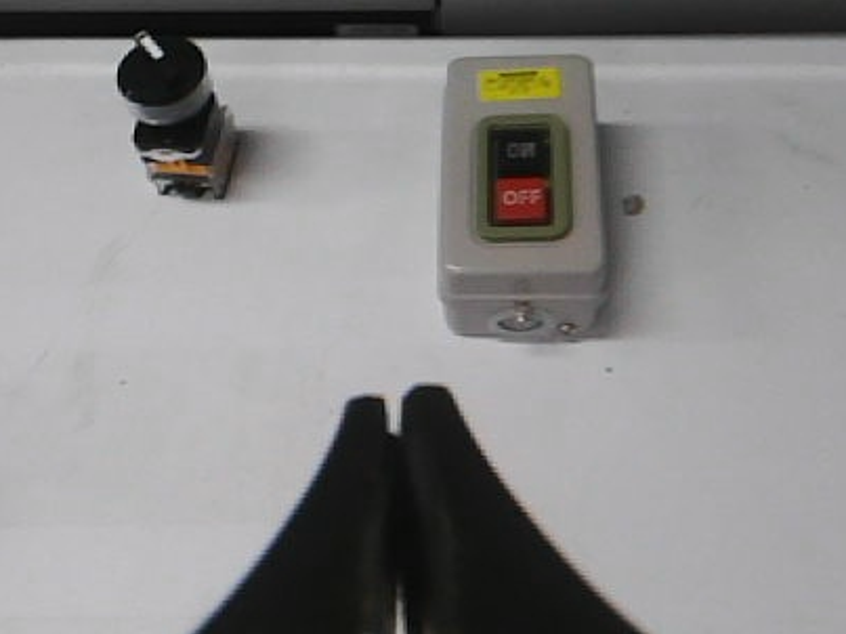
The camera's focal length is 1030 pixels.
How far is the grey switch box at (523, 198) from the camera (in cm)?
39.1
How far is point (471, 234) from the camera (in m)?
0.357
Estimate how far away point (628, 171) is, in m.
0.426
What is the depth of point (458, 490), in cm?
8.9
